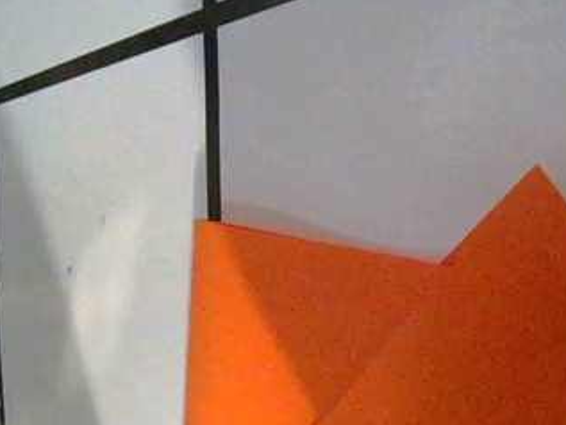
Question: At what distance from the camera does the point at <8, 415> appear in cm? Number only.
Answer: 19.4

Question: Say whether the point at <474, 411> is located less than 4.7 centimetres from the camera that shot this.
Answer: no

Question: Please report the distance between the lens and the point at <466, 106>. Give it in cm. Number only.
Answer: 8.5

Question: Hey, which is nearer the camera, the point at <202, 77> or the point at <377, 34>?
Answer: point at <377, 34>

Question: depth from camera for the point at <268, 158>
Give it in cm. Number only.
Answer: 11.4

